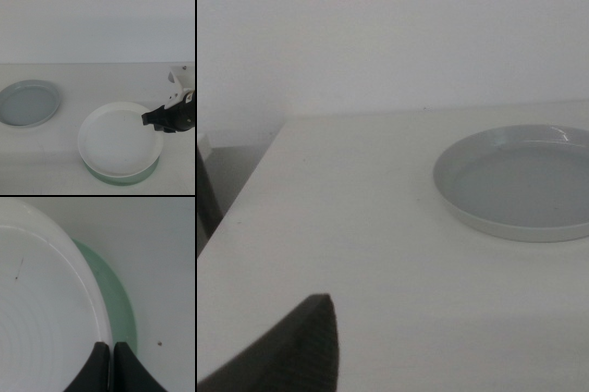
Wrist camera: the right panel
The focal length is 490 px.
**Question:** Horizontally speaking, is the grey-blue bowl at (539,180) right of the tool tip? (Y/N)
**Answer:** Y.

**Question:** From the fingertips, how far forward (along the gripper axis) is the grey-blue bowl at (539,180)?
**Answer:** 34.0 cm.

